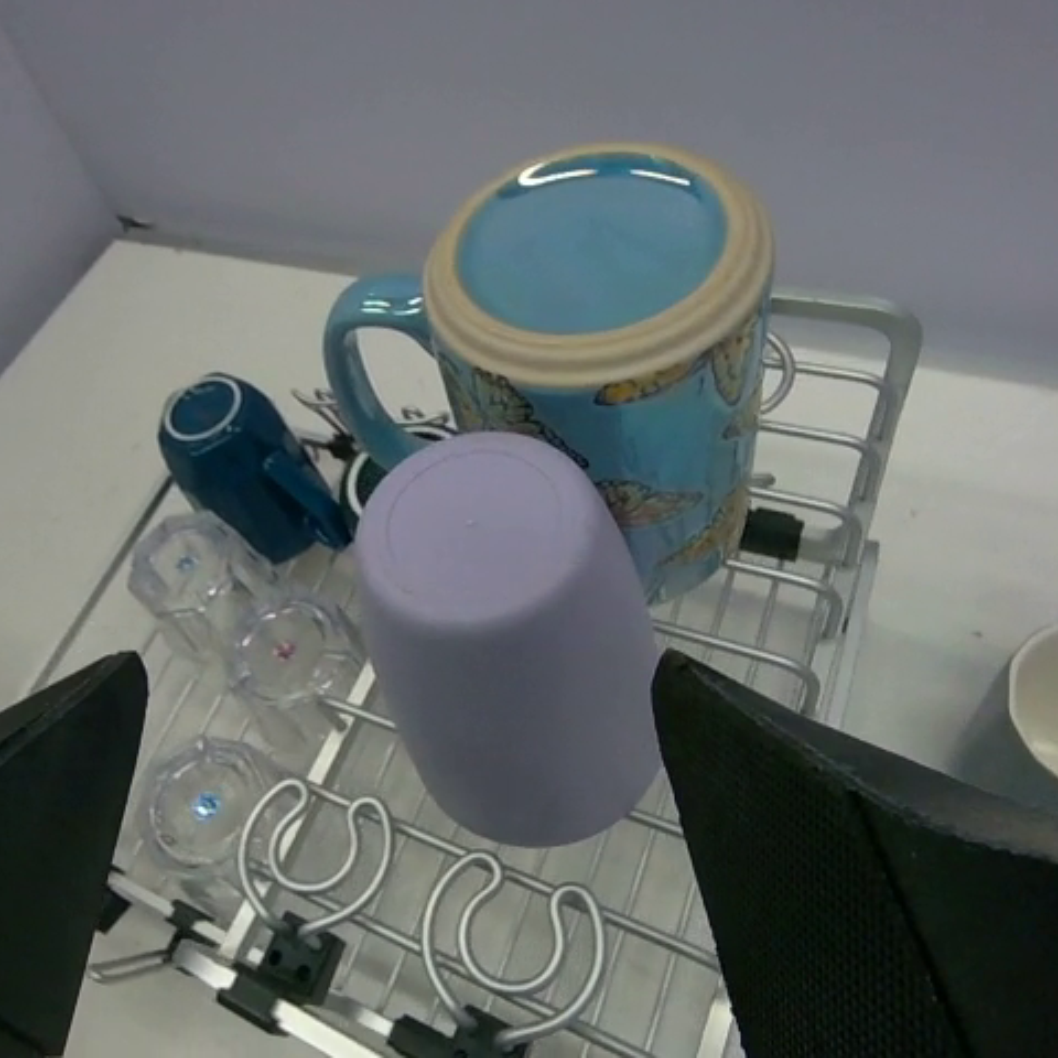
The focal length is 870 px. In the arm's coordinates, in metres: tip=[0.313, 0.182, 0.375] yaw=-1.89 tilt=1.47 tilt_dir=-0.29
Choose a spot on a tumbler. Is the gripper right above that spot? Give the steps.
Tumbler: pixel (505, 629)
Going straight down, the gripper lands at: (477, 792)
Error right in the image ~ 0.017 m
Error up in the image ~ 0.012 m
Image right, in the arm's axes = (cos(yaw), sin(yaw)) = (cos(-1.89), sin(-1.89)) = (-0.314, -0.949)
Image up, in the arm's axes = (-sin(yaw), cos(yaw)) = (0.949, -0.314)
Move = error right * image right + error up * image up = 0.017 * (-0.314, -0.949) + 0.012 * (0.949, -0.314) = (0.006, -0.020) m
Goal = tip + move = (0.313, 0.182) + (0.006, -0.020) = (0.319, 0.162) m
Distance to move = sqrt(0.006**2 + (-0.020)**2) = 0.021 m
Lined up (within 0.02 m)? 0.021 >= 0.02, so no
